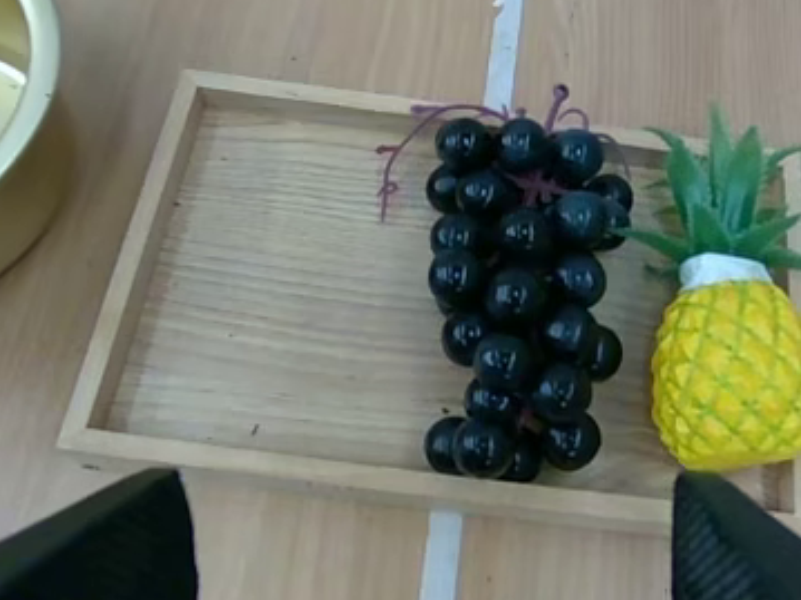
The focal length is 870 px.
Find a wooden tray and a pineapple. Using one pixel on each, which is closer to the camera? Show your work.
Wooden tray: pixel (264, 346), depth ≈ 32.4 cm
Pineapple: pixel (739, 391), depth ≈ 27.4 cm
Compare the depths: 27.4 < 32.4
Closer to the camera: pineapple
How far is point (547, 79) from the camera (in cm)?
39.8
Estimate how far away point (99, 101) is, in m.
0.372
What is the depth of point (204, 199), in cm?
34.7
